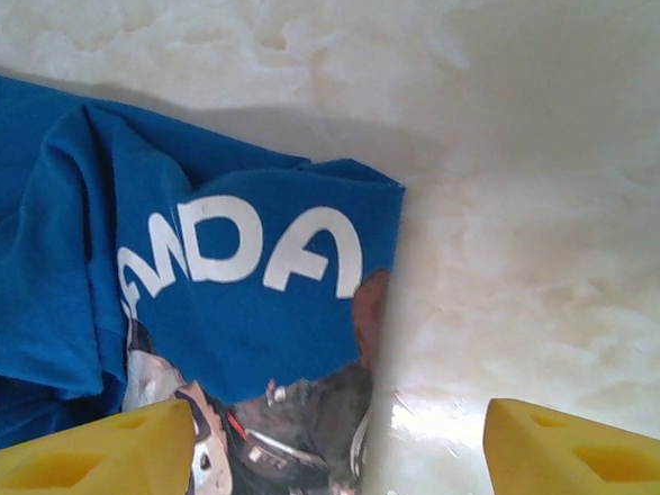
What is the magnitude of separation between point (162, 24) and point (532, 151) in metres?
0.161

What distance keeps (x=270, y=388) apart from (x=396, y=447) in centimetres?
6.0

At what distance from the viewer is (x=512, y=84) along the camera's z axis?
0.446 feet

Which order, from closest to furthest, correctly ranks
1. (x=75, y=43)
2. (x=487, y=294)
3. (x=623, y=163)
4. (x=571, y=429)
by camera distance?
(x=571, y=429) < (x=623, y=163) < (x=487, y=294) < (x=75, y=43)

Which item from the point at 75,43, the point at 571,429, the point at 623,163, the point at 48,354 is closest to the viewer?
the point at 571,429

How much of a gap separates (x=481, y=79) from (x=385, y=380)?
11.1cm

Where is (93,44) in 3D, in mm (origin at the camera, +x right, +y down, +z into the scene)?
(-113, -97, 212)

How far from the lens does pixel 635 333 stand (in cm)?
12.9

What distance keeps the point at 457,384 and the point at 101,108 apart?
186 millimetres

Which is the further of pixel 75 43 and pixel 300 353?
pixel 75 43

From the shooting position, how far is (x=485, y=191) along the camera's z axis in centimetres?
14.3

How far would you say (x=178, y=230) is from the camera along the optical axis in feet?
0.478

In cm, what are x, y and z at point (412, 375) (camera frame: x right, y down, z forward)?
(3.0, 4.7, 16.2)

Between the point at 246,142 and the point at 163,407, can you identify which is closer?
the point at 163,407

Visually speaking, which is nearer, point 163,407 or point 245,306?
point 163,407

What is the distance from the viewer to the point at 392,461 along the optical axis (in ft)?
0.557

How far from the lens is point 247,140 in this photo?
0.593 ft

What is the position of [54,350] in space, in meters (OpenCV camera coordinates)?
(-0.108, 0.041, 0.174)

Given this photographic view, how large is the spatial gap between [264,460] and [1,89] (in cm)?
22.8

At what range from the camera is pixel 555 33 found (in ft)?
0.424

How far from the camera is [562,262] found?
136 millimetres

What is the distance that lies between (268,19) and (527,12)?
0.305 feet

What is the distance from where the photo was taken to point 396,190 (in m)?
0.147
